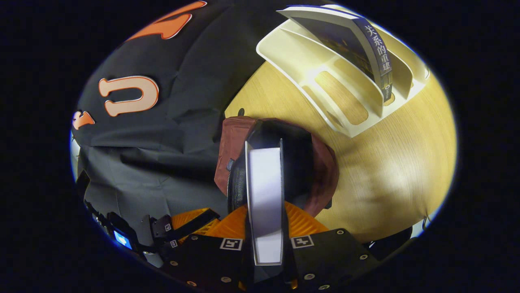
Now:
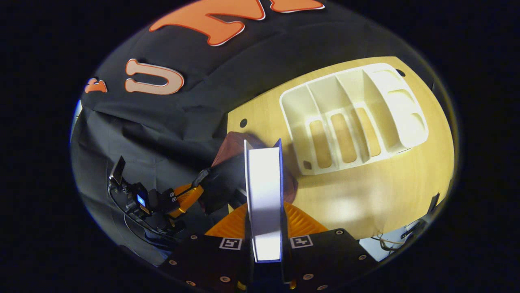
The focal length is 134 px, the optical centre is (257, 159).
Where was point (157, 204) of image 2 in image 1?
moved
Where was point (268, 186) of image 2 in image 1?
moved
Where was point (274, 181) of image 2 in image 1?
moved
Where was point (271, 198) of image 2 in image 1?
moved
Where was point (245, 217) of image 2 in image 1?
on the gripper
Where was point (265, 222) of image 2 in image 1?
moved
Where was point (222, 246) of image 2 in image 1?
on the gripper
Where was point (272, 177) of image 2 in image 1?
moved
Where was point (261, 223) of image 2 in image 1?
moved
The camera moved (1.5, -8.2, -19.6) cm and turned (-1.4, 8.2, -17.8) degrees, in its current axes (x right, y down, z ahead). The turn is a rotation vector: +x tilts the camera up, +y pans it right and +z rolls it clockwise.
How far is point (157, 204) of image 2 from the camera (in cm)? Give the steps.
Match in image 1: it moved, so can't triangulate
Estimated depth: about 22.0 cm
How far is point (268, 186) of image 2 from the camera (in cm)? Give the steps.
Match in image 1: it moved, so can't triangulate
Estimated depth: about 11.8 cm
